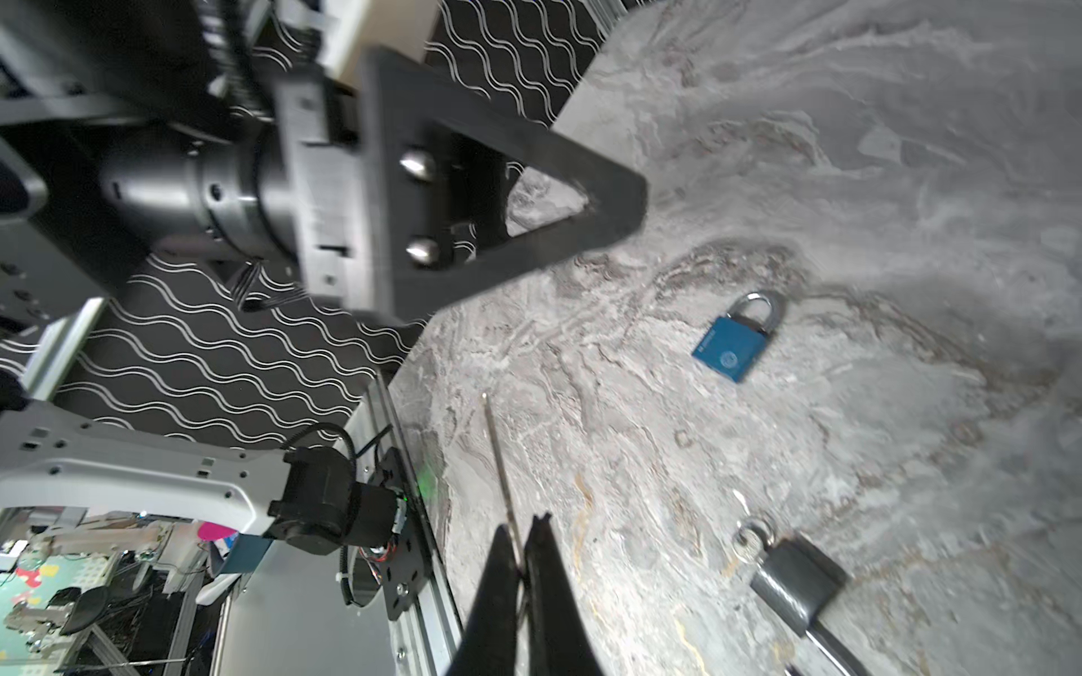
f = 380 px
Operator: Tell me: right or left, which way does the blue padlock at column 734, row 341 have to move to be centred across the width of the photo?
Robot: Left.
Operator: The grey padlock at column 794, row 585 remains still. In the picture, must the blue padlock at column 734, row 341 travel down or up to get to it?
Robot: Down.
